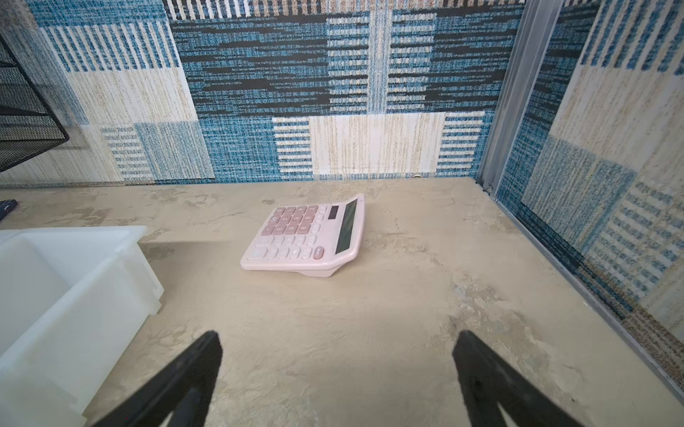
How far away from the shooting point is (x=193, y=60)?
1.329 ft

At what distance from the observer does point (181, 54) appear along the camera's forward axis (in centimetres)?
40.1

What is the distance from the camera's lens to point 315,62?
40.3 cm

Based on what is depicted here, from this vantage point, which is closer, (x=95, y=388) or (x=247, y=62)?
(x=95, y=388)

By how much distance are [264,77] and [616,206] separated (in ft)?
1.666

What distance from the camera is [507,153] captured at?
43.6cm

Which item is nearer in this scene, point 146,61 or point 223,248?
point 223,248

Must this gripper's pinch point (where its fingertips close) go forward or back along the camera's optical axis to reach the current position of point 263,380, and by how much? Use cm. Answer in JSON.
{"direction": "forward", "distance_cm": 9.9}

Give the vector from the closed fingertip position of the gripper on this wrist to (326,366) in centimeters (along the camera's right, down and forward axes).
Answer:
(-0.8, 7.1, 10.6)

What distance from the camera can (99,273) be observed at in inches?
7.28

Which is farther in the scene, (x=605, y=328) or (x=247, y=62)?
(x=247, y=62)

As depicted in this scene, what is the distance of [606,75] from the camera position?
0.904 ft

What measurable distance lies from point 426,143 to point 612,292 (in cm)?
31.6

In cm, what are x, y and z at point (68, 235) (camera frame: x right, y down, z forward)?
(-25.2, 2.2, 22.5)

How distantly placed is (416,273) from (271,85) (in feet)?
1.216

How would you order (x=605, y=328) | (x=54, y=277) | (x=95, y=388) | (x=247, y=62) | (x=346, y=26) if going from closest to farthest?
(x=95, y=388), (x=605, y=328), (x=54, y=277), (x=346, y=26), (x=247, y=62)

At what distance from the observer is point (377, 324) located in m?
0.228

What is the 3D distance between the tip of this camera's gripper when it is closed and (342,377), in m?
0.125

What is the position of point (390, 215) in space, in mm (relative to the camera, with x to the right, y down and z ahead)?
(79, 8, 367)

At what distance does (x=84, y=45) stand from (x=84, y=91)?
3.01 inches

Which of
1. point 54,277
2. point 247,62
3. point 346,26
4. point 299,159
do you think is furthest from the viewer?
point 299,159

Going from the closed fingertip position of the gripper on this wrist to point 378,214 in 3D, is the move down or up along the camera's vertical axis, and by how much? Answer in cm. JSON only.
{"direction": "up", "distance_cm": 4.4}

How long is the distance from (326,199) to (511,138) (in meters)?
0.340

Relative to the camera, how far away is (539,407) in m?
0.060

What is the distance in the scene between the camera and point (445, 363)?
0.653 ft

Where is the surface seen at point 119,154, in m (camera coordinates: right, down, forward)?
(-0.447, -0.106, 0.491)

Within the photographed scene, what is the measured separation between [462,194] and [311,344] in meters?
0.338
